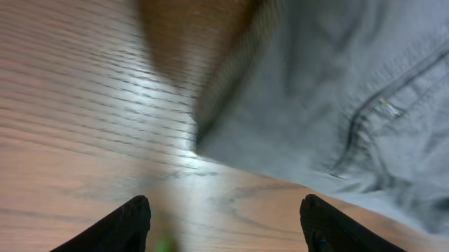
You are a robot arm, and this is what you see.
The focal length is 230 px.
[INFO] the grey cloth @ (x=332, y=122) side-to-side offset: 8.2 cm to the right.
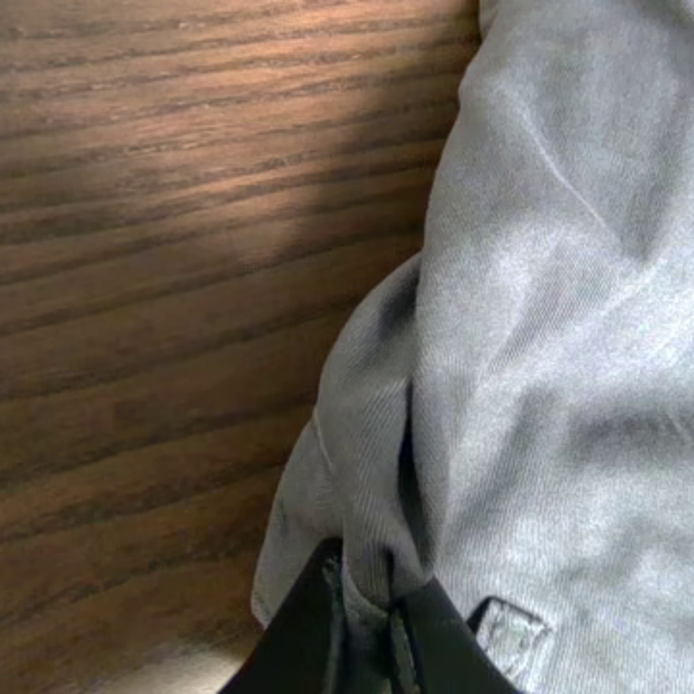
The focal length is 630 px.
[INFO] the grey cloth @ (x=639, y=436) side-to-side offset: 6.3 cm to the right.
